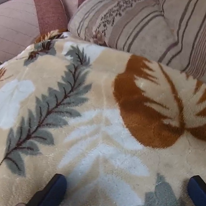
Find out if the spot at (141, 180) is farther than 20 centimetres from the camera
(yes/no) No
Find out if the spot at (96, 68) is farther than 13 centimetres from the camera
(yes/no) Yes
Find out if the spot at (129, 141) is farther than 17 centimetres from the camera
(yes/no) No
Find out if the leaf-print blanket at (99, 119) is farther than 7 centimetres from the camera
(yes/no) Yes
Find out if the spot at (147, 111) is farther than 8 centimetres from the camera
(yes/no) Yes
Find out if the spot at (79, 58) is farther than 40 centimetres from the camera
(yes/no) No
